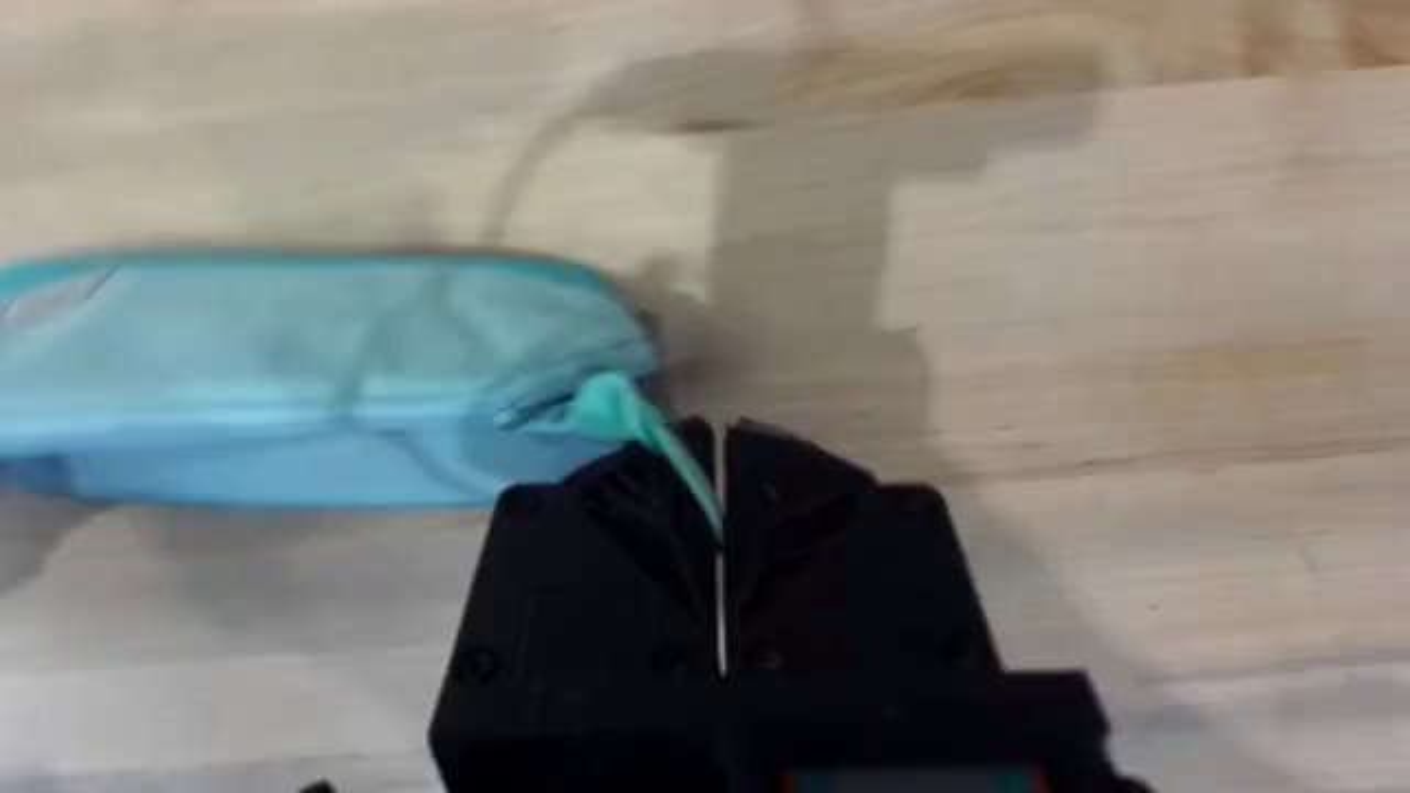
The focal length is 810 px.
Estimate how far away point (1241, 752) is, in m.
0.328
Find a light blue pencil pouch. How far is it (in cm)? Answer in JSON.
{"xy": [228, 375], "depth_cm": 22.2}
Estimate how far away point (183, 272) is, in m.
0.246
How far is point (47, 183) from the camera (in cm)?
27.7
